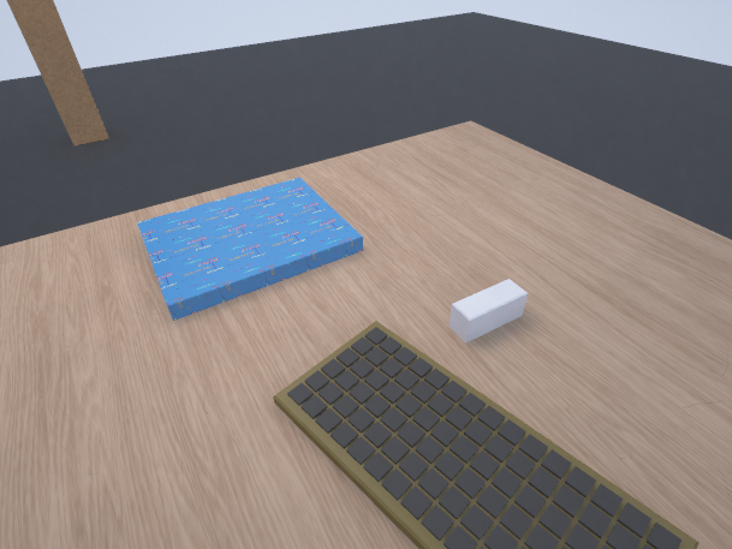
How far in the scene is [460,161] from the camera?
2.545ft

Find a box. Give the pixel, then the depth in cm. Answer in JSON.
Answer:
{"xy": [243, 244], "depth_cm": 55.9}

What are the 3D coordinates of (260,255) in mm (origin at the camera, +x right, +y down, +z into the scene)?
(-127, -24, 540)

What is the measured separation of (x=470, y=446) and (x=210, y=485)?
204 millimetres

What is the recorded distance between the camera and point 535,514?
1.008 ft

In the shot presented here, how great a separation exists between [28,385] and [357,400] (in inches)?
12.45

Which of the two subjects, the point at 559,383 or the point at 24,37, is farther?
the point at 24,37

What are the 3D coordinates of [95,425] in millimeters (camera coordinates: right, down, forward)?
(-235, 131, 392)

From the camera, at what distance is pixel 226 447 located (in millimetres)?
372

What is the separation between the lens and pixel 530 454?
0.341m

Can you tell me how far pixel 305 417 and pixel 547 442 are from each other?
19.6cm

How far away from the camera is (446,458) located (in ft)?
1.118

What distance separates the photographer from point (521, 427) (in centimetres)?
36.2

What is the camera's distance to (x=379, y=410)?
1.232 ft

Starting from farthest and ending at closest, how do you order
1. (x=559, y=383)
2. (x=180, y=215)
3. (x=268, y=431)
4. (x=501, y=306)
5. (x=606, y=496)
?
1. (x=180, y=215)
2. (x=501, y=306)
3. (x=559, y=383)
4. (x=268, y=431)
5. (x=606, y=496)

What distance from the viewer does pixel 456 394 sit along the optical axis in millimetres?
385

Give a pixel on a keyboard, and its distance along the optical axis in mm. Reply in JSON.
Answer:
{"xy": [465, 465], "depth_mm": 339}

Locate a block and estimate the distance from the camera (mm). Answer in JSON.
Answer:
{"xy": [487, 310], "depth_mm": 439}

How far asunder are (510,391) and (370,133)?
2328 millimetres

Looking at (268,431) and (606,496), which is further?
(268,431)
